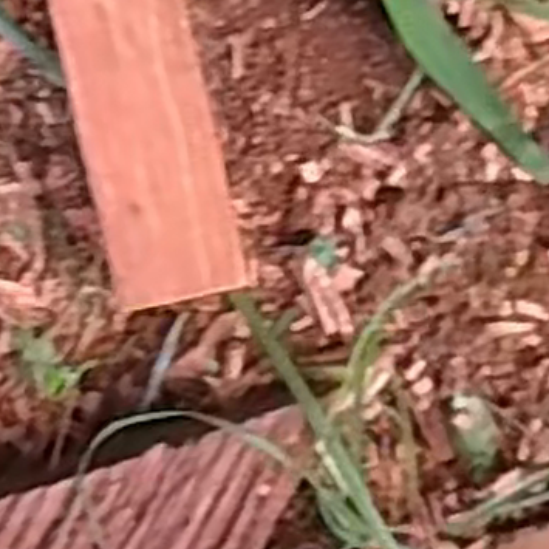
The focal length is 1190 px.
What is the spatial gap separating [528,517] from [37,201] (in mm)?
146

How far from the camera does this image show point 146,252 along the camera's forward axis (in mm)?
278

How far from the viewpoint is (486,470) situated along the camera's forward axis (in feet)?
0.983

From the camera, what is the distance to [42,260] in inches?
11.83

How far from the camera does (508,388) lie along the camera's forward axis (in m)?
0.308

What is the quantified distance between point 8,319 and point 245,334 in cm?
6.0

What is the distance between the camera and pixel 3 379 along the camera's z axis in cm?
29.8

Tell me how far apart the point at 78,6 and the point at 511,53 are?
111 mm

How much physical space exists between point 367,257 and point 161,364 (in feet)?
0.195

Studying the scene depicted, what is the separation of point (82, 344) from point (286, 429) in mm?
57

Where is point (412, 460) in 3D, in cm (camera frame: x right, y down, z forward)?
(3.4, 4.7, 30.6)

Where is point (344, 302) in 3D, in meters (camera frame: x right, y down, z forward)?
(0.017, 0.007, 0.303)

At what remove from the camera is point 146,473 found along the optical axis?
0.278m

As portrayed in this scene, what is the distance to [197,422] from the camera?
281 mm

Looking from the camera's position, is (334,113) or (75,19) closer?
(75,19)

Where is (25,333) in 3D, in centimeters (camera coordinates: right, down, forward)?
(-6.2, 1.5, 29.8)

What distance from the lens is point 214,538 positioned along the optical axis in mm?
283

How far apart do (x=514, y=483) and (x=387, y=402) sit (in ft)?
0.118

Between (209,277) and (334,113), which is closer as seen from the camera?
(209,277)

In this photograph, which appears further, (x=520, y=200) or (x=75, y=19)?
(x=520, y=200)

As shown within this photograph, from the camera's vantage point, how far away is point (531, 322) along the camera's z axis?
0.308 meters
